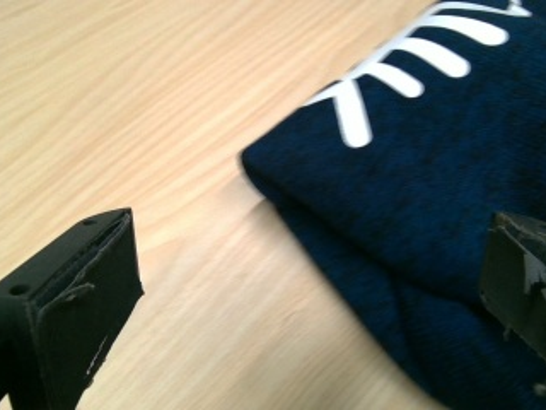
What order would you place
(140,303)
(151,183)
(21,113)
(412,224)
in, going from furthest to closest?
(21,113), (151,183), (140,303), (412,224)

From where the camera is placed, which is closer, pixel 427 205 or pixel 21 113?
pixel 427 205

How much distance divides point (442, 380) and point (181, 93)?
196 mm

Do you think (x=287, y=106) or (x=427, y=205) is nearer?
(x=427, y=205)

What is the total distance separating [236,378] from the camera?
142 mm

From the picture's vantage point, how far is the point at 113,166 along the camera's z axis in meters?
0.20

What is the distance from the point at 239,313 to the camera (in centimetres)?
15.5

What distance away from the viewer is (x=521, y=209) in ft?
0.46

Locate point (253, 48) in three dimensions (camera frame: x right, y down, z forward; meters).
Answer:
(-0.013, -0.101, 0.240)

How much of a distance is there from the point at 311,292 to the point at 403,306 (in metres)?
0.04

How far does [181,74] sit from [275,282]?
14.8 cm

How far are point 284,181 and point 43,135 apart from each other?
152 millimetres

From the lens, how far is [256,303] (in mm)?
156

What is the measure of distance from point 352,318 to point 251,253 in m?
0.05

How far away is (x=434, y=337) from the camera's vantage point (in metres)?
0.13

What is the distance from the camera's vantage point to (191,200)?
18.4 cm

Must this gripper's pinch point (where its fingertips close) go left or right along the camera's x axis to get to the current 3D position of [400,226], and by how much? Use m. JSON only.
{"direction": "right", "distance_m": 0.038}

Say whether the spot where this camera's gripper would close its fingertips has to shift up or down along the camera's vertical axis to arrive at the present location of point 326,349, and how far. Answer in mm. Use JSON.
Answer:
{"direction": "down", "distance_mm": 49}

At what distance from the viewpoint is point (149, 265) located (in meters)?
0.17

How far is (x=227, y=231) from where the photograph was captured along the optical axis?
6.84 inches

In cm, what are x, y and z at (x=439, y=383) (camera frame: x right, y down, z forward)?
(5.9, 6.3, 13.0)

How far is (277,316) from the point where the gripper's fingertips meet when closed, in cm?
5.6

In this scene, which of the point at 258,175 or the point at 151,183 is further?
the point at 151,183

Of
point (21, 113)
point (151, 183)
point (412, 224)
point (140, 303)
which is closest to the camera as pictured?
point (412, 224)

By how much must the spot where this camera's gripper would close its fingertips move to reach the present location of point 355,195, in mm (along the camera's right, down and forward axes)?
(22, -11, 32)

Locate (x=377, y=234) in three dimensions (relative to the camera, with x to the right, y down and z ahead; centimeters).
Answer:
(4.0, 1.1, 14.2)

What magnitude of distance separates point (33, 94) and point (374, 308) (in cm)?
23.7
